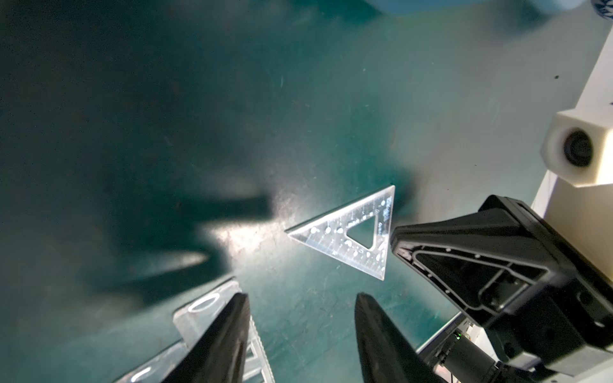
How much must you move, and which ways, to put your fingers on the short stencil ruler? Right by 1.2 cm; up by 0.4 cm; forward by 4.3 cm.
